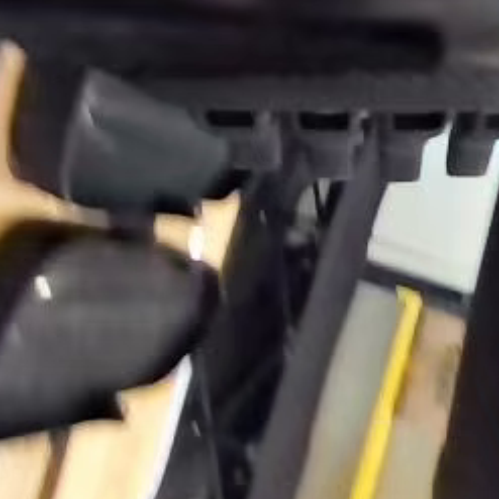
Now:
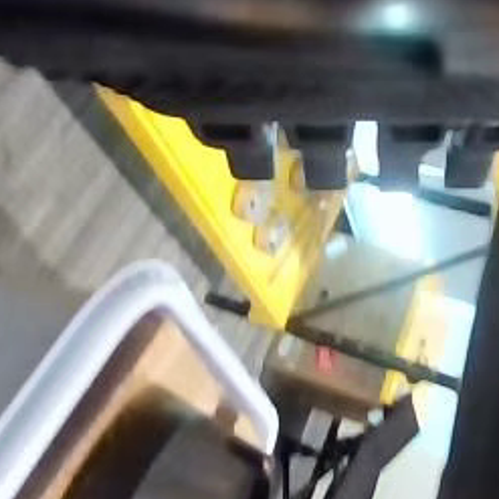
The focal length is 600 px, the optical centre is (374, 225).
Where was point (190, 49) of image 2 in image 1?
on the gripper
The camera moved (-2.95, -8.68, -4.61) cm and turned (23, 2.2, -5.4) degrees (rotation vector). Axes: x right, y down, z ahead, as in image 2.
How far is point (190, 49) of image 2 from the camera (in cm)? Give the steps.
Match in image 1: it moves with the camera, so can't triangulate
Estimated depth ≈ 5.7 cm
